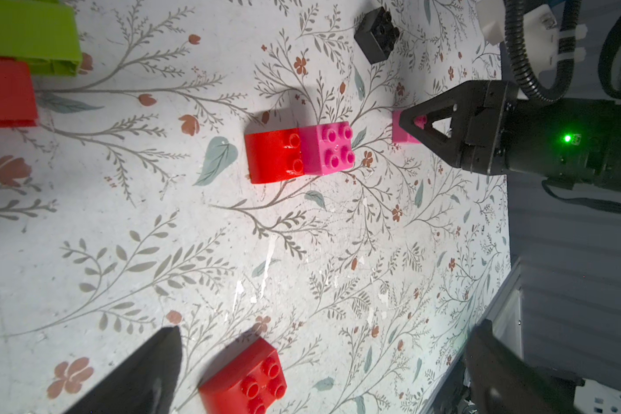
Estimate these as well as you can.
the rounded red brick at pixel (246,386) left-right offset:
left 4.4 centimeters
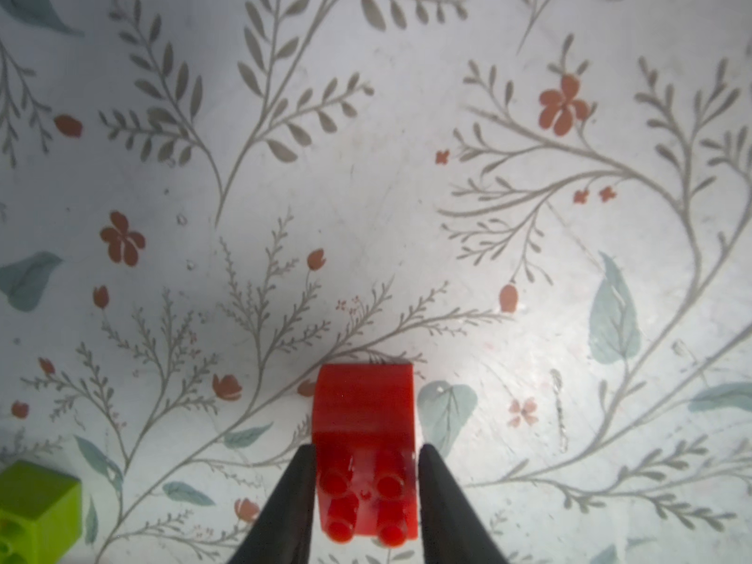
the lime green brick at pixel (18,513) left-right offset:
left 13.7 centimeters
